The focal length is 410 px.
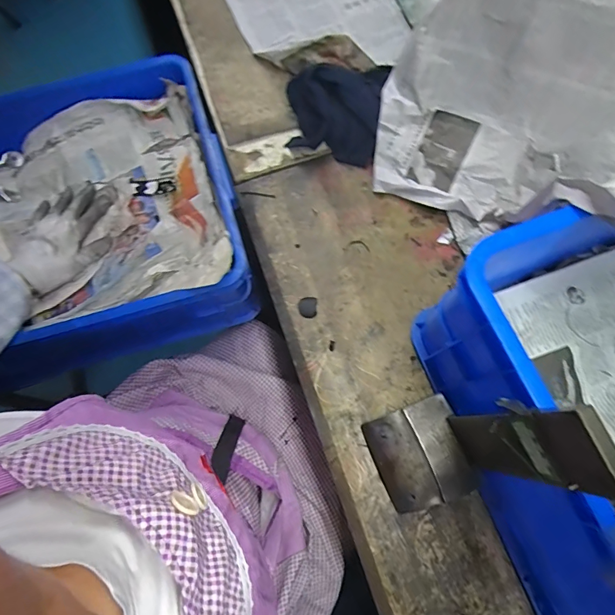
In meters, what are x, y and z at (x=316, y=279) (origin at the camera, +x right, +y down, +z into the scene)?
(0.012, -0.035, 0.515)

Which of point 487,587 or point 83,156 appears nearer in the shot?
point 487,587

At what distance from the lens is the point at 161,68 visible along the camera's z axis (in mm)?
556

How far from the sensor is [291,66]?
581 mm

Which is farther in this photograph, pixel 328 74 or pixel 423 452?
pixel 328 74

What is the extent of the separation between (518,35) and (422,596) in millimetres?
583

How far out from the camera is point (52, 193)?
1.922 feet

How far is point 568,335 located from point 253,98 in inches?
19.57

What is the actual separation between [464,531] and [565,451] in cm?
24.8

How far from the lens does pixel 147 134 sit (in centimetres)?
58.7

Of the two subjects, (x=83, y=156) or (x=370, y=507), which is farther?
(x=83, y=156)

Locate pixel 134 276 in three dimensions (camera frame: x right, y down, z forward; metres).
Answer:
(-0.223, -0.040, 0.534)

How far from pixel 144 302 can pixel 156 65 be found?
327 mm

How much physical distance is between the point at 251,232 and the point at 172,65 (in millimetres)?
256

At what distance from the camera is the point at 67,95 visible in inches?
21.10

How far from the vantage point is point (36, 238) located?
0.532m

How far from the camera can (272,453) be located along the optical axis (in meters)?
0.591

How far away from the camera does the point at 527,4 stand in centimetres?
41.1

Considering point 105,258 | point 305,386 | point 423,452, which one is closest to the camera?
point 423,452

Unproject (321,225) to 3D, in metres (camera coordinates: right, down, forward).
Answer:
(0.019, -0.106, 0.536)

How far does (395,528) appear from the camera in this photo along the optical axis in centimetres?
43.4

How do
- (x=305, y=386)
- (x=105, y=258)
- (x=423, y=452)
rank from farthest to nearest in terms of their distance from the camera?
1. (x=105, y=258)
2. (x=305, y=386)
3. (x=423, y=452)

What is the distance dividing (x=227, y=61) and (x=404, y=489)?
64.6 centimetres
